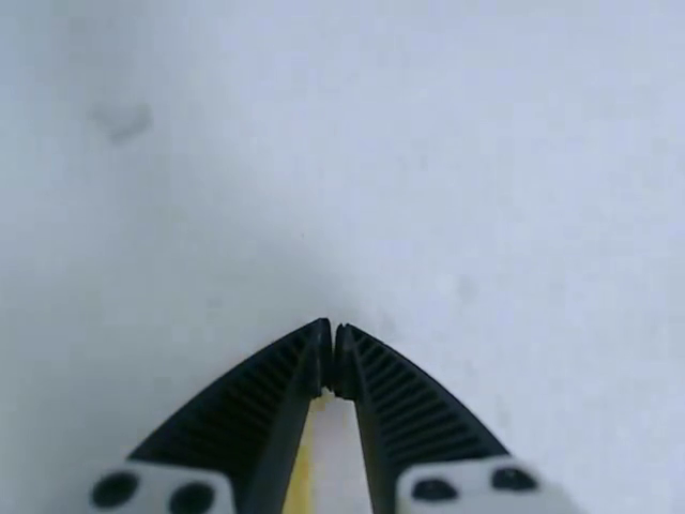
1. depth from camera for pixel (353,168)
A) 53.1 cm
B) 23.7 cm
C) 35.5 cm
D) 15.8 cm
D
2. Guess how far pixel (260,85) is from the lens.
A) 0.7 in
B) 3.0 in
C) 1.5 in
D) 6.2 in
D
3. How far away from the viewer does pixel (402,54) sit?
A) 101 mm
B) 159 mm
B
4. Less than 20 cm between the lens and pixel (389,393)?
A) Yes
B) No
A
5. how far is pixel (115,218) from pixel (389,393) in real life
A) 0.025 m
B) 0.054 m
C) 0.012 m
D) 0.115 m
D
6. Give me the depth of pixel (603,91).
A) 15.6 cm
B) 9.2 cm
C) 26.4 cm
A
